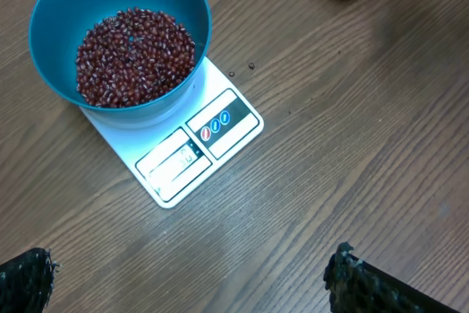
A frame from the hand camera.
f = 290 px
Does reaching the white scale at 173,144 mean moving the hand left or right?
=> Left
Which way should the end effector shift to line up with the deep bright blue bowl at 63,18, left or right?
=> Left
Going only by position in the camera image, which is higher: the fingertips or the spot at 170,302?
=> The fingertips
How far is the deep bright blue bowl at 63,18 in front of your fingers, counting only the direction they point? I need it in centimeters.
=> Roughly 26.3 centimeters
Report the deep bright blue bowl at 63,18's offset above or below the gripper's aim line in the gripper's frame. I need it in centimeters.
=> 7.4 centimeters up
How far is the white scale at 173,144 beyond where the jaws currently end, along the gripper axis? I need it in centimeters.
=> Roughly 23.1 centimeters
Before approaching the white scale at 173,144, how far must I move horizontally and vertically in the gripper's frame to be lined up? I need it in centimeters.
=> 2.3 centimeters left and 5.4 centimeters down
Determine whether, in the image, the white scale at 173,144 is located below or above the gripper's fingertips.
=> Above
